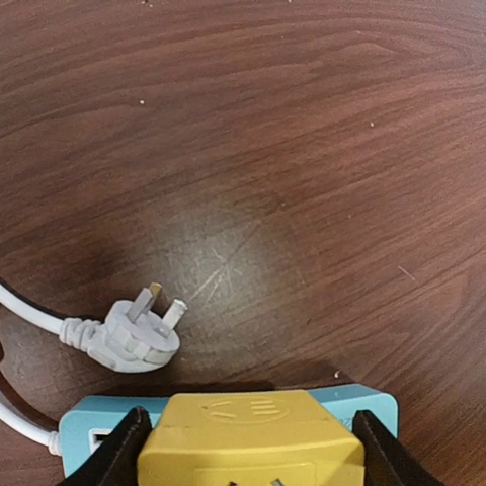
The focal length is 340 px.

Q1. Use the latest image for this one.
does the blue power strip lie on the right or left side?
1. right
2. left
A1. 2

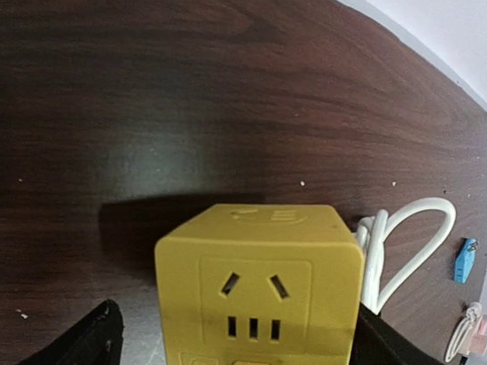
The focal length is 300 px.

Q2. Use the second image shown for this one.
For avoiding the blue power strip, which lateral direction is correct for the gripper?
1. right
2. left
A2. 2

